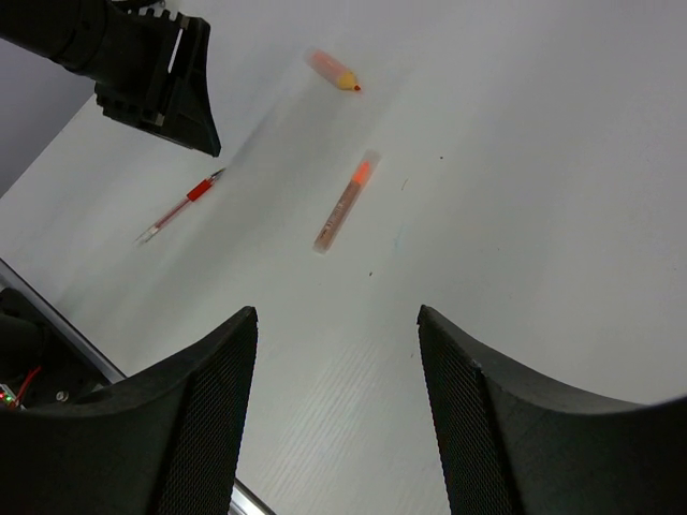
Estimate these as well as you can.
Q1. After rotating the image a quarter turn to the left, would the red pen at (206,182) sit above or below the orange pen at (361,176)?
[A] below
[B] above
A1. A

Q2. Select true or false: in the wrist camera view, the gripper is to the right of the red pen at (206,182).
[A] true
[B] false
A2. A

